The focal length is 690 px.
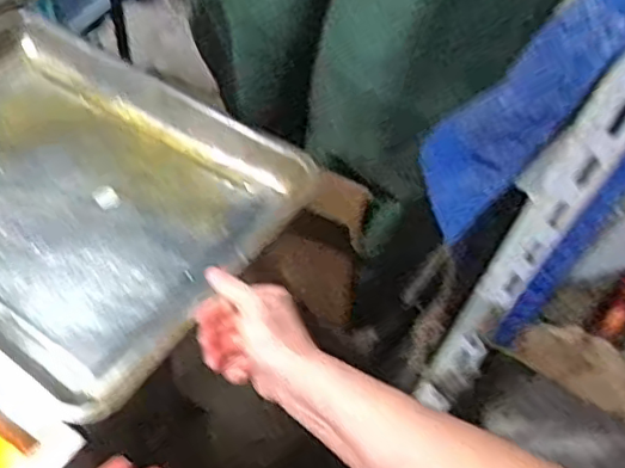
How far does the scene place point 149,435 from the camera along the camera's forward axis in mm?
1105

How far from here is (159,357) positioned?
0.530 m

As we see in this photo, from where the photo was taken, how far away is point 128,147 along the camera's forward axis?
0.703 metres

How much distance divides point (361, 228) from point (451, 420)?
74.8cm

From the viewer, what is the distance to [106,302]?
1.952 feet

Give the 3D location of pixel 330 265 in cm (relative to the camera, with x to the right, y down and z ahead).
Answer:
(3.0, 6.7, 147.0)

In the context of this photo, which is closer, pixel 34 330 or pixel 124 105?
pixel 34 330

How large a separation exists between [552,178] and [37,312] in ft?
1.411

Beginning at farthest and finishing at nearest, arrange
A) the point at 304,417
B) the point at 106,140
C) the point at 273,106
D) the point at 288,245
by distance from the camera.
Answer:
the point at 288,245
the point at 273,106
the point at 106,140
the point at 304,417

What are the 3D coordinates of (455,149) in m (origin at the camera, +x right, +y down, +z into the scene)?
(0.123, -0.074, 0.660)

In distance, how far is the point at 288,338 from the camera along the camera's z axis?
1.632 ft

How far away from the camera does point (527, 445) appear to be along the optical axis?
1.121 m

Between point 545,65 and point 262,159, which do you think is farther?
point 262,159

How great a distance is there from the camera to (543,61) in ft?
1.706

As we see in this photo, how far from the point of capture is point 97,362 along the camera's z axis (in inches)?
22.03

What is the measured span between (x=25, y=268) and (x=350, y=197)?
25.95 inches

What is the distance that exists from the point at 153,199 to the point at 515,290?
0.342 m

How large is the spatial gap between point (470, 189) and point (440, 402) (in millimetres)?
298

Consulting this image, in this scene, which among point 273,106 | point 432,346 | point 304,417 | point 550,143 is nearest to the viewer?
point 304,417

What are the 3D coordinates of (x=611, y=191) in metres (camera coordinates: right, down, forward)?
(0.200, -0.028, 0.527)

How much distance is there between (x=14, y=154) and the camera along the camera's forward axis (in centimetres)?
68.2

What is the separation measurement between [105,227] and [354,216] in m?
0.606

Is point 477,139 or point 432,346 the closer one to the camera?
point 477,139
